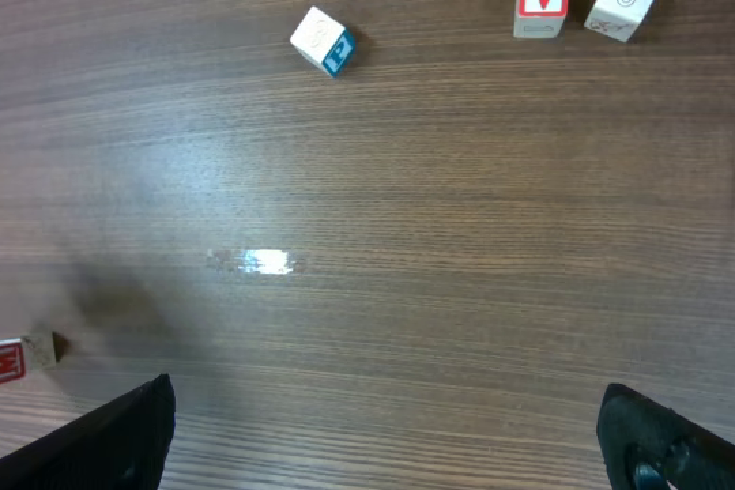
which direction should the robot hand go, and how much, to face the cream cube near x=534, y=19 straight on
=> 3.8 inches to the right; 3.4 inches up
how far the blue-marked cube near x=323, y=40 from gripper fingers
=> 11.2 inches
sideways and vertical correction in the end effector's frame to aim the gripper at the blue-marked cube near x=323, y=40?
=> 1.8 inches to the left; 2.9 inches up
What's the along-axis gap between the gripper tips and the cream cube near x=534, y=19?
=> 9.9 inches
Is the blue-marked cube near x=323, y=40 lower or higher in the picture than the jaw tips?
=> higher
